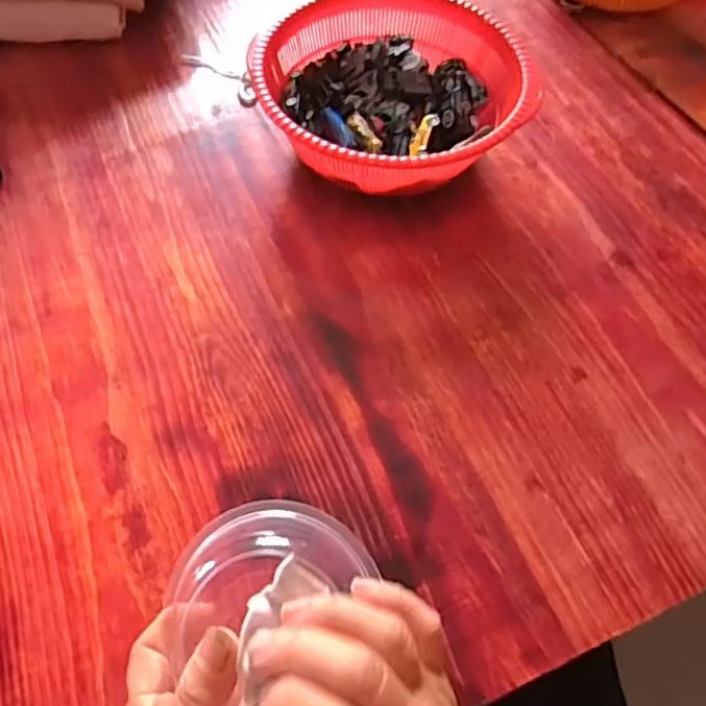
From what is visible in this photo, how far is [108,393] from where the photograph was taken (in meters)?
0.487

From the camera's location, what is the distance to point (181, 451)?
471mm

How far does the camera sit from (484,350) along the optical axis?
20.78 inches

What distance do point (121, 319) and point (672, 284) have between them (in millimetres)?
449

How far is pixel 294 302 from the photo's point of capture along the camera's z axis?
537 millimetres

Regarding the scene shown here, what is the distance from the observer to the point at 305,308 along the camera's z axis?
53.5 cm

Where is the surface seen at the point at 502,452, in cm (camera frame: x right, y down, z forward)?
(10.4, 6.9, 48.9)

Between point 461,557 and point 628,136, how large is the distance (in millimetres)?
444

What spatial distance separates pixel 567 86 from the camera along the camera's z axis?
687mm

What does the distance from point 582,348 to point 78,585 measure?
39.8 centimetres

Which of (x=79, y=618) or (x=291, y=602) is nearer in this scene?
(x=291, y=602)

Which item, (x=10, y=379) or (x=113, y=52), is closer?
(x=10, y=379)

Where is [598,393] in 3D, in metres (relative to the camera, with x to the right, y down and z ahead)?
(0.182, 0.029, 0.519)

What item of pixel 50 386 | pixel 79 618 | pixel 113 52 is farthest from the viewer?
pixel 113 52

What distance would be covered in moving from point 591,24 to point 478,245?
0.378m

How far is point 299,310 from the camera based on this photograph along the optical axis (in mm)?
534

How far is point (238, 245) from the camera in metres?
0.563

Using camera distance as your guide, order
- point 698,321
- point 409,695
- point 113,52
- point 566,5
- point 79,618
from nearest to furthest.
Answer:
point 409,695
point 79,618
point 698,321
point 113,52
point 566,5

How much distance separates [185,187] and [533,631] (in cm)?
44.5

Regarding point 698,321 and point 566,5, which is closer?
point 698,321

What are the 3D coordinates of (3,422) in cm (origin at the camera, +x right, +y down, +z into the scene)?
(-25.4, 5.1, 47.1)

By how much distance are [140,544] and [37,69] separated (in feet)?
1.725

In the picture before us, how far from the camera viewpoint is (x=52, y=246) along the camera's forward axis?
1.807 feet
